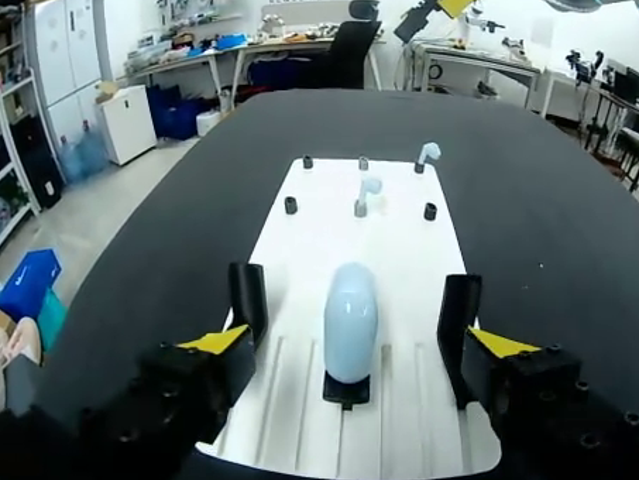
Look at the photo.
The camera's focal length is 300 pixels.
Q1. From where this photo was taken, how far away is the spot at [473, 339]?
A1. 91 mm

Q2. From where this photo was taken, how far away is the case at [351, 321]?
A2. 114 mm

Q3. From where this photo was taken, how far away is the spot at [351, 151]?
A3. 362 mm

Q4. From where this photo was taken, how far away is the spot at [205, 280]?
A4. 220 mm

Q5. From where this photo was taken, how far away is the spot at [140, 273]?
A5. 230 mm

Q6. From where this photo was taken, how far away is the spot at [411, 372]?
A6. 148 mm

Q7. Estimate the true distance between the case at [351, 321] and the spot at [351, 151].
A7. 287 mm

